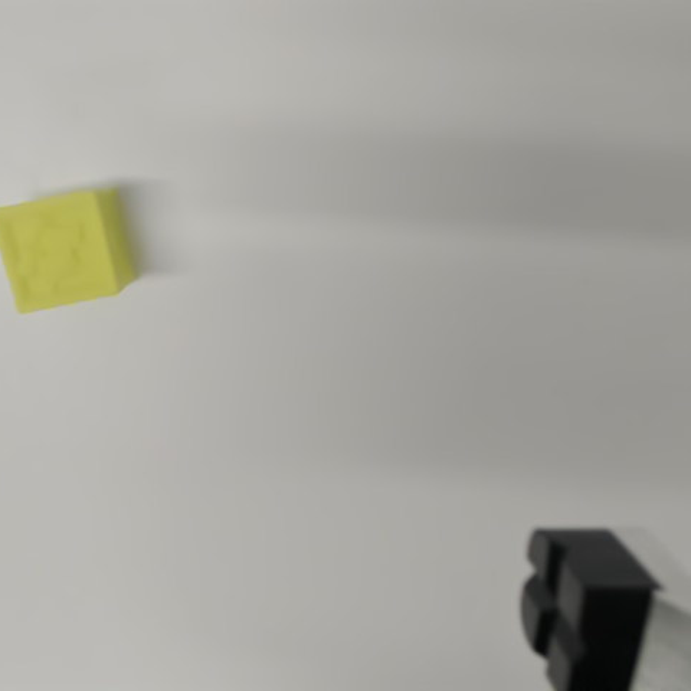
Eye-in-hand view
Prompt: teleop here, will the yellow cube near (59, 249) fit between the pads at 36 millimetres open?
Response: no

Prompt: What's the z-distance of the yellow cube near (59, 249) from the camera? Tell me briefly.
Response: From the viewpoint of this photo, the yellow cube near (59, 249) is 373 millimetres away.

